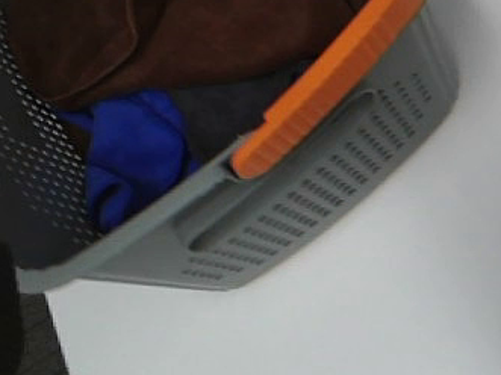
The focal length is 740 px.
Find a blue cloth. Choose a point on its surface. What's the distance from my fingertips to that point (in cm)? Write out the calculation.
Where the fingertips would meet: pixel (308, 287), depth ≈ 12.1 cm
Blue cloth: pixel (138, 154), depth ≈ 48.3 cm
Forward = object depth - fingertip depth = 48.3 - 12.1 = 36.2 cm
Right of the fingertips ≈ -11.0 cm
Down from the fingertips ≈ 0.9 cm
Straight-line distance = sqrt(forward^2 + right^2 + down^2) = sqrt(36.2^2 + (-11.0)^2 + 0.9^2) = 37.8 cm
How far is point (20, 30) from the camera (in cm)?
56.5
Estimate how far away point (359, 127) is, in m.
0.395
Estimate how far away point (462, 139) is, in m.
0.483
